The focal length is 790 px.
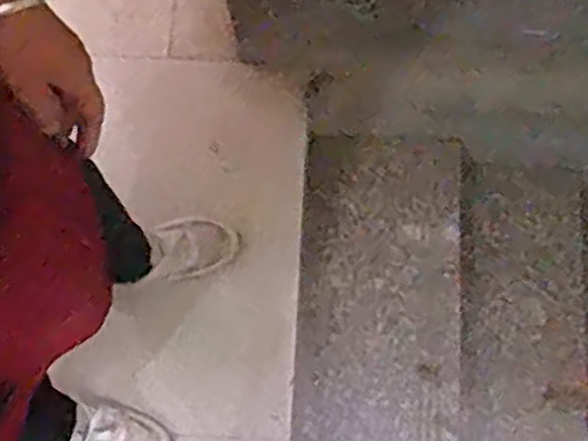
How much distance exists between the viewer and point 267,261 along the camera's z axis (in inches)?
49.70

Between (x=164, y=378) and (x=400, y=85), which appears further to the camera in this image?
(x=400, y=85)

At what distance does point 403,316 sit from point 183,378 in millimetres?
368

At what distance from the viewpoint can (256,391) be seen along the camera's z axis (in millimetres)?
1171

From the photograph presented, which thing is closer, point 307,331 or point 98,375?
point 98,375

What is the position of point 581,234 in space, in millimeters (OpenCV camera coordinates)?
(540, 26, 1469)

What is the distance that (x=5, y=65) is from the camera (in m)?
0.48

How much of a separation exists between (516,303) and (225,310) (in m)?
0.55

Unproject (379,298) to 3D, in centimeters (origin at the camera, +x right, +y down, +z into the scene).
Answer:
(13.9, 12.7, 128.8)

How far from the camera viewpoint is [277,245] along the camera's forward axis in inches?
50.18

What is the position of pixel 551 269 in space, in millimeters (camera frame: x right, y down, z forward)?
(478, 91, 1454)

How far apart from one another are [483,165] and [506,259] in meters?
0.18

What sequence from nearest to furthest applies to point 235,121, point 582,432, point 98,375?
point 98,375
point 235,121
point 582,432

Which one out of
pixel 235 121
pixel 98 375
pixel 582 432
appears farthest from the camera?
pixel 582 432

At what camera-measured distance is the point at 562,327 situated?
1452mm

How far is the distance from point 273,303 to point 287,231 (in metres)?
0.12

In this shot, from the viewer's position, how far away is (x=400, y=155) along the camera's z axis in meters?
1.32

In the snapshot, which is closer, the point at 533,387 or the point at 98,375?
the point at 98,375

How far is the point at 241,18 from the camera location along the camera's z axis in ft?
4.22

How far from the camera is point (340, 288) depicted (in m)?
1.30

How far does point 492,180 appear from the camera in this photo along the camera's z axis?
1386 mm

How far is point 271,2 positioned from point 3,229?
84.6 cm

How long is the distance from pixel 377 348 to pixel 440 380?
112 millimetres
